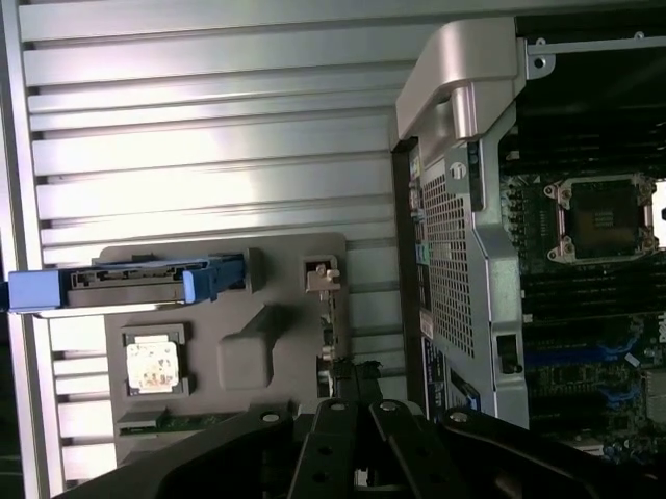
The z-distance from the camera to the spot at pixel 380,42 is 0.36 metres.
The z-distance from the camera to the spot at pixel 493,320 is 0.20 metres.
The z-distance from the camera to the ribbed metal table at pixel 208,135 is 0.37 metres.
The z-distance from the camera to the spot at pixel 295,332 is 0.37 metres.
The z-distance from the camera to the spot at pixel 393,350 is 0.37 metres.
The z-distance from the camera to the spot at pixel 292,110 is 0.37 metres.
